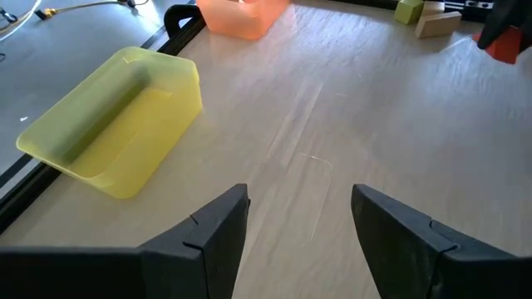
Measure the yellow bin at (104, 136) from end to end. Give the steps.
True span ~ 19.1 cm
Edge pixels: (70, 174), (163, 54)
Span in the image = sqrt((163 - 70)**2 + (174 - 54)**2) = 152 px
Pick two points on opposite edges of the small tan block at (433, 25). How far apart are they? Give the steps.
True span ~ 6.3 cm
Edge pixels: (417, 28), (458, 21)
Span in the image = sqrt((458 - 417)**2 + (28 - 21)**2) = 42 px
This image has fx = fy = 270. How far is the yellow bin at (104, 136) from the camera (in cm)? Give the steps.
Depth = focal length * true span / span in the image = 270 * 19.1 / 152 = 33.9 cm
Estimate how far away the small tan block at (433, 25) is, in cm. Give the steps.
Depth = focal length * true span / span in the image = 270 * 6.3 / 42 = 40.5 cm
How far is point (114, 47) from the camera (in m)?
2.012
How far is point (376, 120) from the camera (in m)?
0.349
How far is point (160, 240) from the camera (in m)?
0.064
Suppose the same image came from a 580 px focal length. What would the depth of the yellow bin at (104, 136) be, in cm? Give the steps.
Depth = focal length * true span / span in the image = 580 * 19.1 / 152 = 72.9 cm
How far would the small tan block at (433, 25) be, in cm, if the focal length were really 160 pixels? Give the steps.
Depth = focal length * true span / span in the image = 160 * 6.3 / 42 = 24.0 cm
